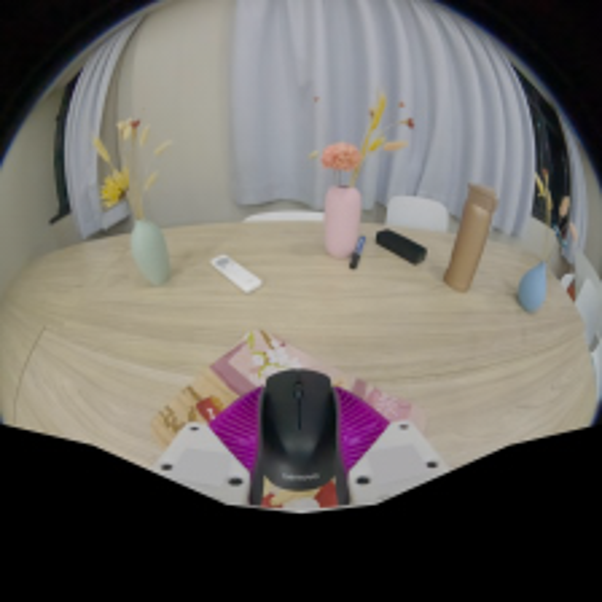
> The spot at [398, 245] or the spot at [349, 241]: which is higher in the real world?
spot at [349, 241]
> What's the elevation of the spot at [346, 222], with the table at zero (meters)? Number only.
0.085
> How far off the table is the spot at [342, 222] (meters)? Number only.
0.085
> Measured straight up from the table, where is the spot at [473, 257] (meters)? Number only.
0.082
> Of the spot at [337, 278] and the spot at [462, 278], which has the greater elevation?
spot at [462, 278]
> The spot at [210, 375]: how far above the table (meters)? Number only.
0.000
